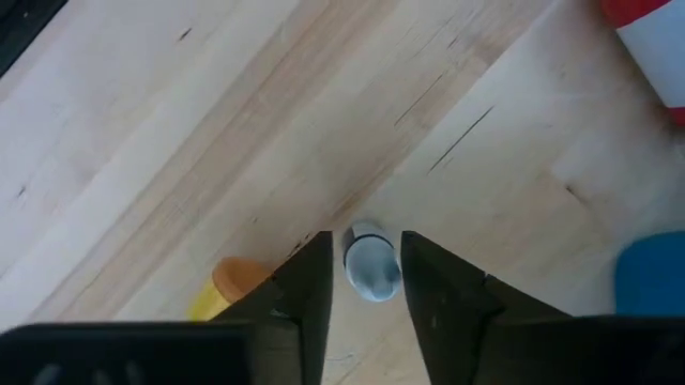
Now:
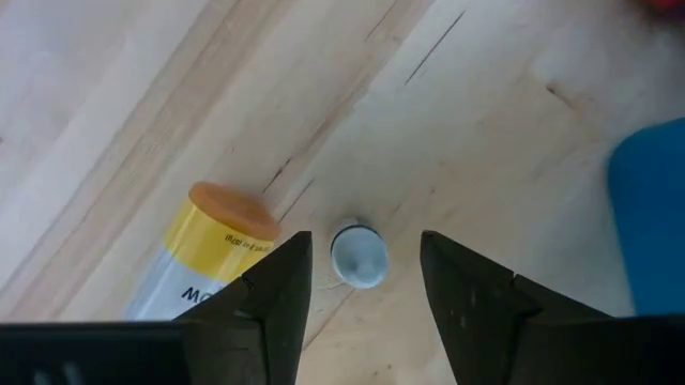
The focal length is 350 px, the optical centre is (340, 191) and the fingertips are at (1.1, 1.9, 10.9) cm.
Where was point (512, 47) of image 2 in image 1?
[535, 145]
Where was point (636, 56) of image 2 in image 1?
[654, 164]
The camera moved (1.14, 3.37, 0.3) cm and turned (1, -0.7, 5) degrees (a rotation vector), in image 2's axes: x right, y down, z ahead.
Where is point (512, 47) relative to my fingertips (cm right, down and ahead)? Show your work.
Match in image 1: (535, 145)
Lens distortion: small
Corrected for the turn = (535, 145) rotated by (-1, 0.7, -5) degrees = (536, 134)
Shift in y = 134 - 47 = 87 px
Pixels from centre = 134 - 191 = -57 px
Depth = (focal length * move down - pixels from centre * move ahead) / shift = (350 * 3.37 - (-57) * 0.3) / 87 = (1179.5 - (-17.1)) / 87 = 1196.6 / 87 = 13.8 cm
Right of the camera = (x - centre x) * depth / focal length = (512 - 340) * 13.8 / 350 = 6.8 cm
Down from the camera = (y - centre y) * depth / focal length = (47 - 191) * 13.8 / 350 = -5.7 cm
Offset = (right, down, depth) - fingertips = (6.8, -5.7, 13.8) - (1.1, 1.9, 10.9) = (5.7, -7.6, 2.9) cm
Between the fingers? no
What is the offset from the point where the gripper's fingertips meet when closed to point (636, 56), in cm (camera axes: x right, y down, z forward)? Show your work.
Match in image 1: (654, 164)
Lens distortion: small
Corrected for the turn = (654, 164) rotated by (-1, 0.7, -5) degrees = (658, 142)
Shift in y = 142 - 56 = 86 px
Pixels from centre = 142 - 191 = -49 px
Depth = (focal length * move down - pixels from centre * move ahead) / shift = (350 * 3.37 - (-49) * 0.3) / 86 = (1179.5 - (-14.7)) / 86 = 1194.2 / 86 = 13.9 cm
Right of the camera: about 11.9 cm
Down from the camera: about -5.4 cm
Offset = (right, down, depth) - fingertips = (11.9, -5.4, 13.9) - (1.1, 1.9, 10.9) = (10.8, -7.3, 3.0) cm
Between the fingers? no
